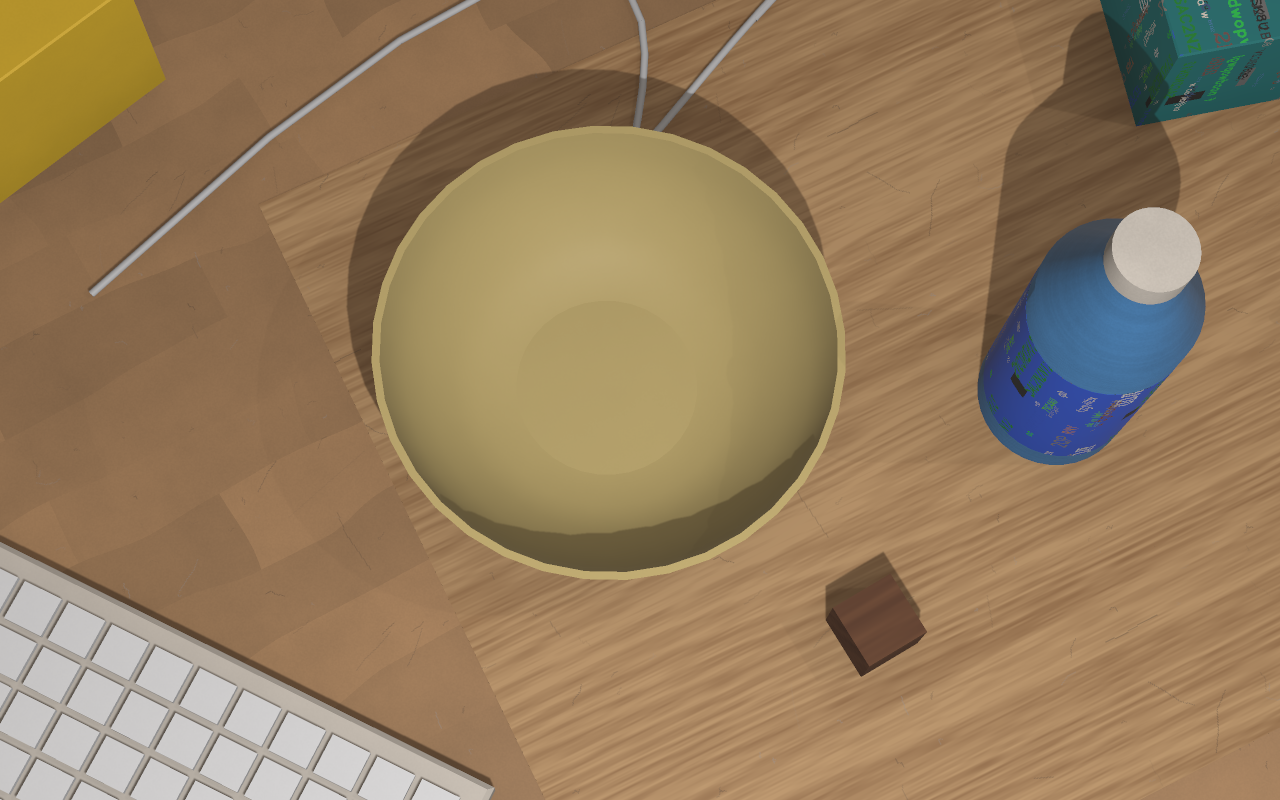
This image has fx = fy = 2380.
- In terms of distance from the camera, by what margin does the bowl at (608, 352) exceed the bottle at (1093, 335) (cm)? Round it.
- 13 centimeters.
- Find the real distance, not the image one, between the bottle at (1093, 335) and the cube at (875, 625). Use cm. Round it.
- 15 centimeters.
- Camera distance of the cube at (875, 625) (cm)? Round it.
- 91 centimeters.
- Estimate the distance from the camera to the surface at (745, 610). Use cm. Round it.
- 93 centimeters.
- distance camera the surface at (1039, 380)
Use cm. Round it.
- 87 centimeters.
- distance from the surface at (770, 58) to the bowl at (608, 352) (cm)? Round it.
- 15 centimeters.
- What is the depth value of the surface at (770, 58) (cm)? Round it.
- 100 centimeters.
- Can you tell how far the surface at (895, 337) is from the camera (cm)? Round it.
- 96 centimeters.
